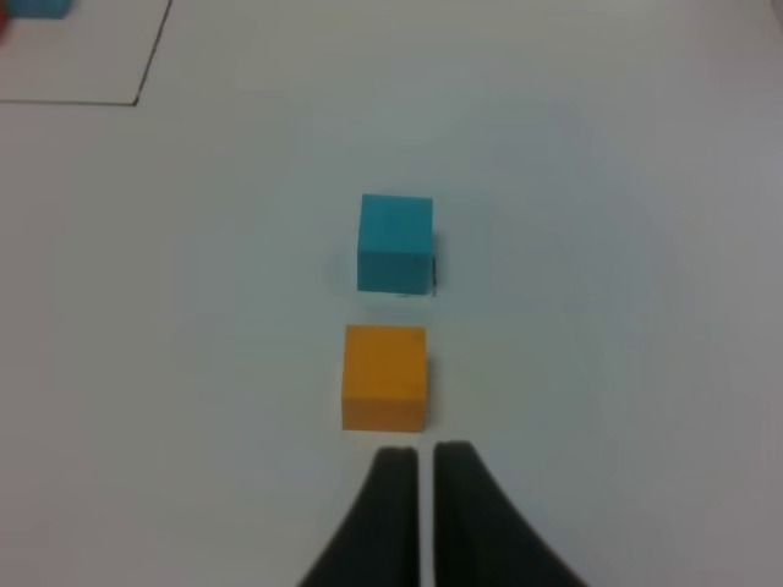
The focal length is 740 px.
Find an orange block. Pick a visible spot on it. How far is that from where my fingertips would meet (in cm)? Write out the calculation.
Where the fingertips would meet: pixel (409, 480), depth ≈ 12.0 cm
Orange block: pixel (384, 367), depth ≈ 36.0 cm
Forward = object depth - fingertip depth = 36.0 - 12.0 = 24.0 cm
Right of the fingertips ≈ -0.7 cm
Down from the fingertips ≈ 0.5 cm
Distance = √(forward² + right² + down²) = √(24.0² + (-0.7)² + 0.5²) = 24.0 cm
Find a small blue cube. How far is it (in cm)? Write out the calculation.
Position in the image: (395, 229)
Edge pixels: (393, 293), (399, 196)
Apparent span = √((399 - 393)² + (293 - 196)²) = 97 px
True span ≈ 5.5 cm
Distance from the camera = focal length × true span / apparent span = 740 × 5.5 / 97 = 42.0 cm
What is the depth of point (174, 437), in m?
0.37
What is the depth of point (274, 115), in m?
0.51
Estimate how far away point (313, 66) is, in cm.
54.6
